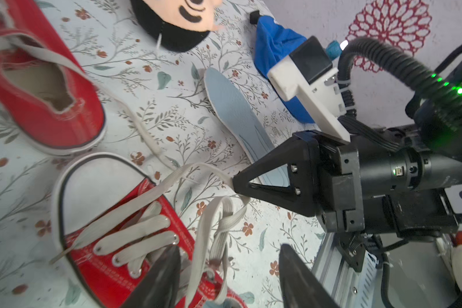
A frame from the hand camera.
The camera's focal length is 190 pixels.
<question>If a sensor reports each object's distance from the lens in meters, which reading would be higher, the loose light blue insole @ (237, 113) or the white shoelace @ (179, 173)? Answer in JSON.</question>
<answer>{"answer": "the loose light blue insole"}</answer>
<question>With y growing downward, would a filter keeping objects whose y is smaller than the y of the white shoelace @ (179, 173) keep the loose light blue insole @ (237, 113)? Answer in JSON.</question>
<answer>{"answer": "yes"}</answer>
